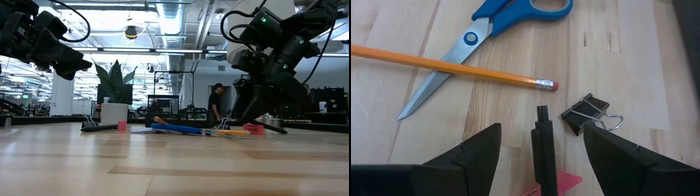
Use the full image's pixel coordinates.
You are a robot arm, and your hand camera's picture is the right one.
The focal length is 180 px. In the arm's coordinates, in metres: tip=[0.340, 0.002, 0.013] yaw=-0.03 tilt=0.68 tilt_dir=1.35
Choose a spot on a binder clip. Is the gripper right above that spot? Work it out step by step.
Binder clip: at (590, 115)
Where the gripper would land: (543, 128)
Offset right in the picture ≈ 0.043 m
Offset up in the picture ≈ 0.014 m
Picture right, in the arm's axes = (cos(yaw), sin(yaw)) = (cos(-0.03), sin(-0.03)) = (1.000, -0.030)
Picture up, in the arm's axes = (-sin(yaw), cos(yaw)) = (0.030, 1.000)
Move = offset right × picture right + offset up × picture up = 0.043 × (1.000, -0.030) + 0.014 × (0.030, 1.000) = (0.043, 0.013) m
New position = tip + move = (0.340, 0.002) + (0.043, 0.013) = (0.383, 0.015) m
Length of the move = √(0.043² + 0.013²) = 0.045 m
Lined up (within 0.02 m)? 0.045 ≥ 0.02, so no
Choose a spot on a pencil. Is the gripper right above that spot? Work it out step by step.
Pencil: at (454, 66)
Where the gripper would land: (543, 128)
Offset right in the picture ≈ -0.061 m
Offset up in the picture ≈ 0.047 m
Picture right, in the arm's axes = (cos(yaw), sin(yaw)) = (cos(-0.03), sin(-0.03)) = (1.000, -0.030)
Picture up, in the arm's axes = (-sin(yaw), cos(yaw)) = (0.030, 1.000)
Move = offset right × picture right + offset up × picture up = -0.061 × (1.000, -0.030) + 0.047 × (0.030, 1.000) = (-0.060, 0.049) m
New position = tip + move = (0.340, 0.002) + (-0.060, 0.049) = (0.280, 0.051) m
Length of the move = √((-0.060)² + 0.049²) = 0.077 m
Lined up (within 0.02 m)? 0.077 ≥ 0.02, so no
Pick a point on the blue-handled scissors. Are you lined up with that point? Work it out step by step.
Blue-handled scissors: at (513, 13)
Where the gripper would land: (543, 128)
Offset right in the picture ≈ -0.019 m
Offset up in the picture ≈ 0.102 m
Picture right, in the arm's axes = (cos(yaw), sin(yaw)) = (cos(-0.03), sin(-0.03)) = (1.000, -0.030)
Picture up, in the arm's axes = (-sin(yaw), cos(yaw)) = (0.030, 1.000)
Move = offset right × picture right + offset up × picture up = -0.019 × (1.000, -0.030) + 0.102 × (0.030, 1.000) = (-0.016, 0.103) m
New position = tip + move = (0.340, 0.002) + (-0.016, 0.103) = (0.324, 0.105) m
Length of the move = √((-0.016)² + 0.103²) = 0.104 m
Lined up (within 0.02 m)? 0.104 ≥ 0.02, so no
